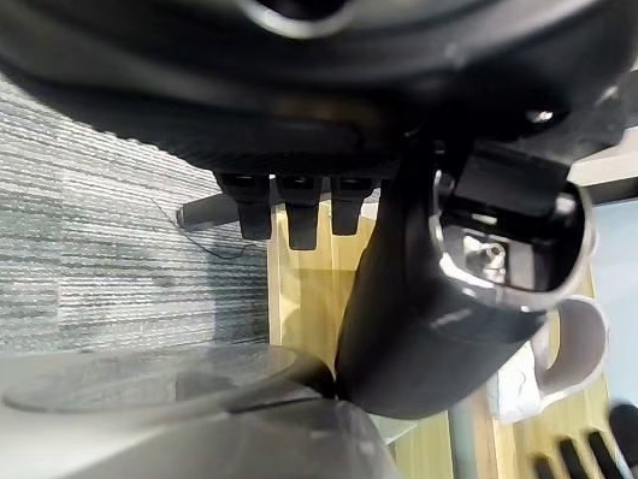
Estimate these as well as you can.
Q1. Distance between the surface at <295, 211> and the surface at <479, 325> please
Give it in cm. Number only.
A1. 11.5

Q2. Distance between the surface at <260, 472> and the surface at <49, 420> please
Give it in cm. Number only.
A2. 10.3

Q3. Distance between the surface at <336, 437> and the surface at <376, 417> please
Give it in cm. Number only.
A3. 1.4

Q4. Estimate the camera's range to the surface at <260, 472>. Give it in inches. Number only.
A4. 3.3

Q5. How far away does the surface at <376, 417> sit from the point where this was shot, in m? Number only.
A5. 0.102

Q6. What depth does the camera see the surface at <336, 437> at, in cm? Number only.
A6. 9.4

